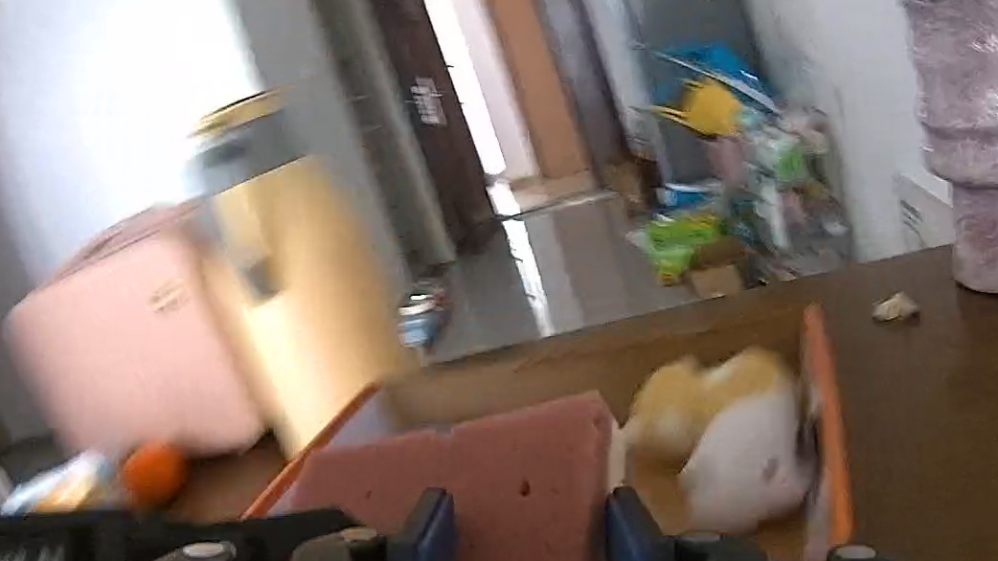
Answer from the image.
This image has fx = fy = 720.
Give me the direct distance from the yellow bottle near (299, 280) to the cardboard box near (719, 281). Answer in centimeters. 181.1 centimeters.
